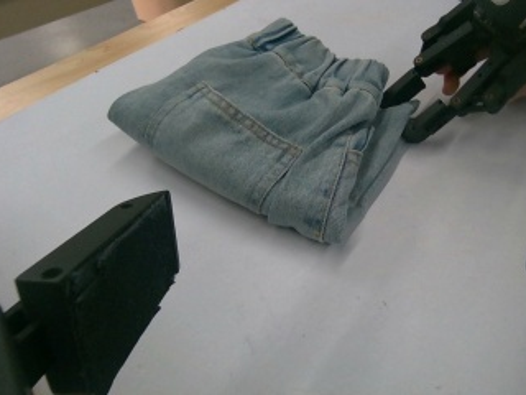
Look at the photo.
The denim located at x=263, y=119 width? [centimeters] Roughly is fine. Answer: 17 centimeters
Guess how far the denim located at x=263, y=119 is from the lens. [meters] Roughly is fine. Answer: 0.24 meters
